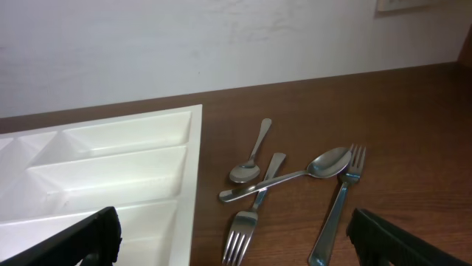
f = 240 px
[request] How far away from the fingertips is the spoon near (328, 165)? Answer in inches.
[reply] 11
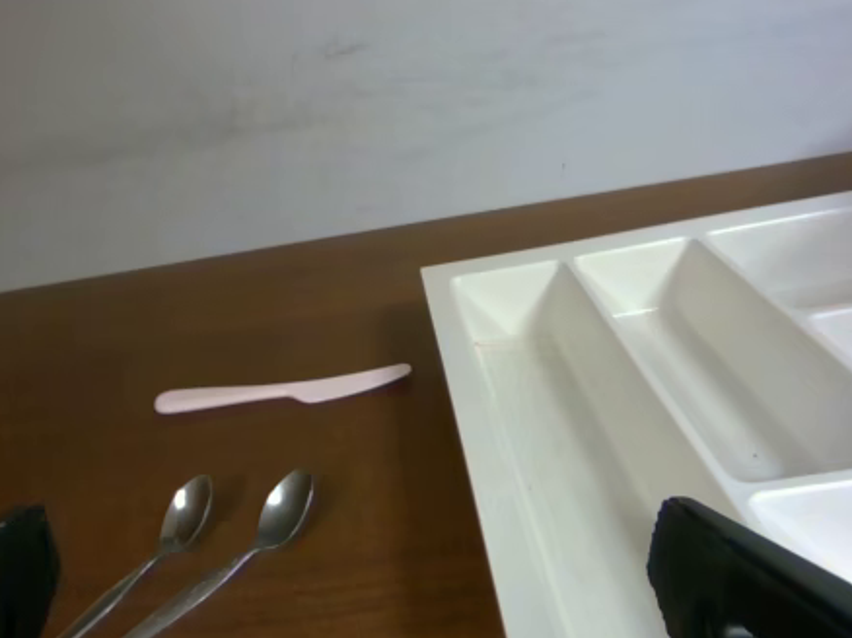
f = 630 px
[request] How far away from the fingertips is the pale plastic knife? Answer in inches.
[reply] 12
